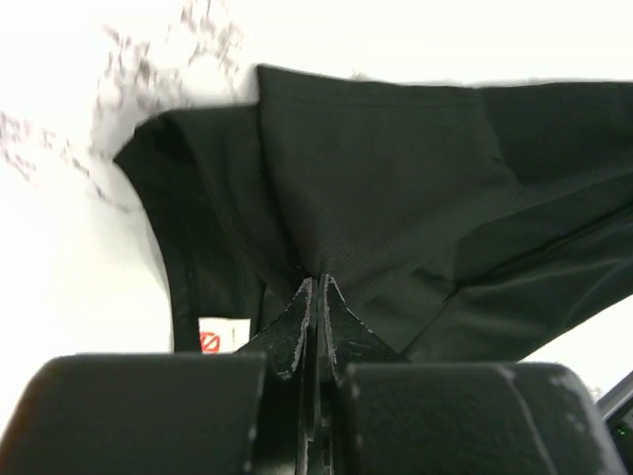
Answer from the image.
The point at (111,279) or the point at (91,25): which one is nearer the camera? The point at (91,25)
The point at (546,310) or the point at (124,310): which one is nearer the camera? The point at (124,310)
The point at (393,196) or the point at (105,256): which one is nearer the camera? The point at (105,256)
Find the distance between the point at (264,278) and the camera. 19.5 centimeters
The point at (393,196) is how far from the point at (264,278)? 9.0 centimeters
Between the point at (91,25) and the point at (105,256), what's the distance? 9.5 centimeters
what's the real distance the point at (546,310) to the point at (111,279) 35.5 centimeters
